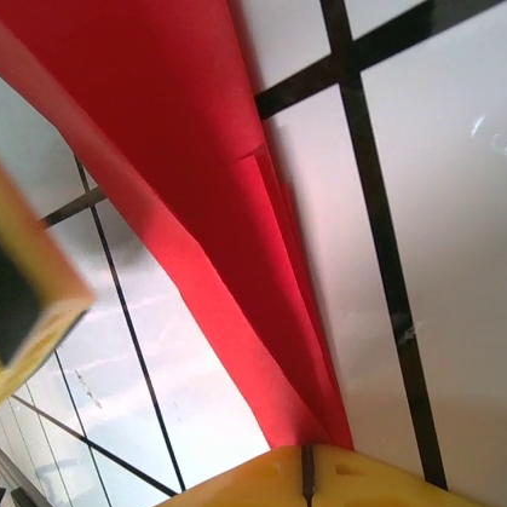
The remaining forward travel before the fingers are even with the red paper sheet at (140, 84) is 0.018 m.
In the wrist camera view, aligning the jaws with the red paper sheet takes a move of 0.029 m to the left and 0.069 m up.
